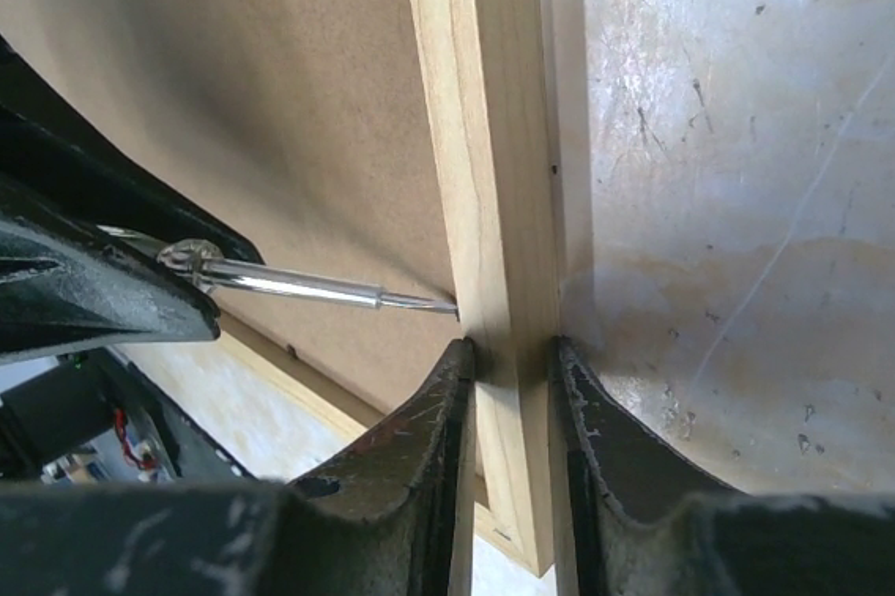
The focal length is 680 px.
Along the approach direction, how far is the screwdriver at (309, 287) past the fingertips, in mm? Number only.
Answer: 21
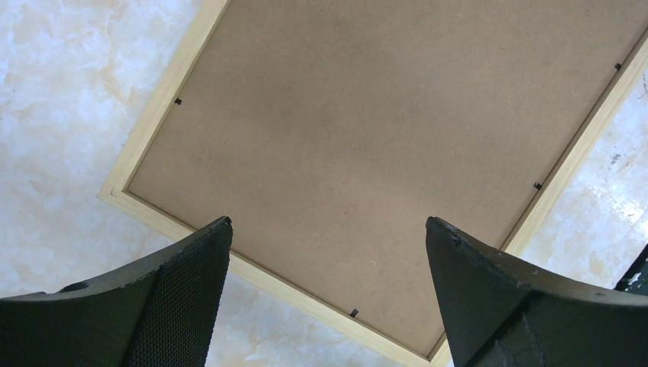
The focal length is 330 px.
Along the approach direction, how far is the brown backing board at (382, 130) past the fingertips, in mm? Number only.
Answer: 136
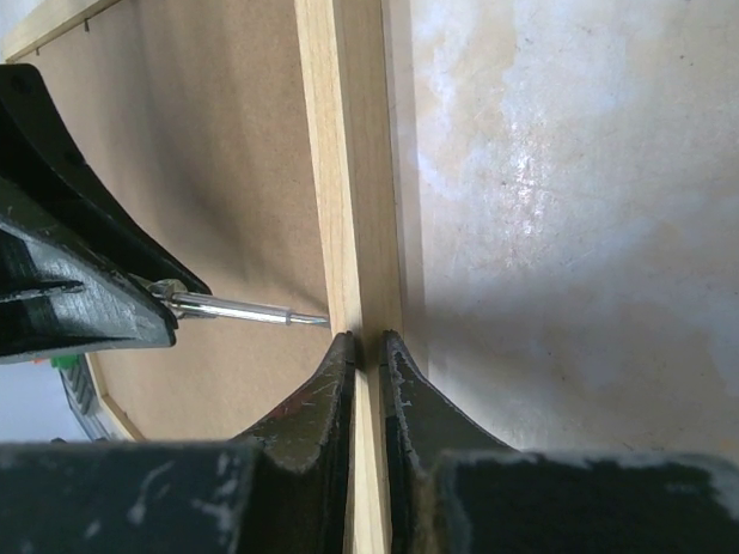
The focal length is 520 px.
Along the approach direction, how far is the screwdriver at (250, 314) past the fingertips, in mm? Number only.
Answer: 28
